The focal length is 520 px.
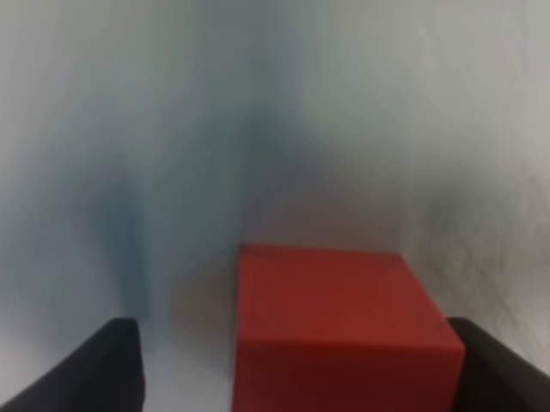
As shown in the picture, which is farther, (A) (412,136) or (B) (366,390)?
(A) (412,136)

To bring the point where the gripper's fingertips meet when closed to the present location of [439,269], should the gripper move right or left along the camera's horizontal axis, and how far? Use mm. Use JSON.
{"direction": "right", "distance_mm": 38}

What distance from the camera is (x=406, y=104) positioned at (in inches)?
4.69

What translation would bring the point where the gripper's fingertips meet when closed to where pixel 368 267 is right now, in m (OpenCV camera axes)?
(0.018, -0.016, 0.002)

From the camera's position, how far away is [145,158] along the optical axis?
120mm

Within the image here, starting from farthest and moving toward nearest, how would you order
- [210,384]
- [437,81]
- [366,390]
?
[210,384] → [437,81] → [366,390]

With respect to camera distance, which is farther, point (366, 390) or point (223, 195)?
point (223, 195)

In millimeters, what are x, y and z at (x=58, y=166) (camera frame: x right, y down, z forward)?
(-50, -10, 119)

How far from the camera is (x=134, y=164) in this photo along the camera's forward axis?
0.393 feet

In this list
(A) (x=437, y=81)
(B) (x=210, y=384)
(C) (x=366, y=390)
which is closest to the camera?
(C) (x=366, y=390)

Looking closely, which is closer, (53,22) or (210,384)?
(53,22)

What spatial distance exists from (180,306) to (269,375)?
0.149 ft

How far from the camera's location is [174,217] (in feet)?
0.41

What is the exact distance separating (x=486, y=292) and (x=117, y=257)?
3.74 inches

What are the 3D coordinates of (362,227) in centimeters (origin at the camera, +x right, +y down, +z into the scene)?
(2.0, 0.4, 12.9)

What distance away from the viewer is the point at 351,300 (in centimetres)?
10.9

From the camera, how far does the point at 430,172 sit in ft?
0.41

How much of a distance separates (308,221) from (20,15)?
0.08m

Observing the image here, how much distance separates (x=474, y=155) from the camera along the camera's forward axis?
0.12 meters

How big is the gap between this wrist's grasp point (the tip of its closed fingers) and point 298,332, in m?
0.03

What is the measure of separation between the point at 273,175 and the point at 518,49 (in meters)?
0.06

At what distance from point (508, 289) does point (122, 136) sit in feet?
0.34

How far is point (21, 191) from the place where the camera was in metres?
0.12

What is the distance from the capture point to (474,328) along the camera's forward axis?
11.2cm

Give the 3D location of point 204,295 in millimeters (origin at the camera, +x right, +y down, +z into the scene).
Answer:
(-19, 22, 133)

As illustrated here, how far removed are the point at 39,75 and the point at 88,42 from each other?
13mm
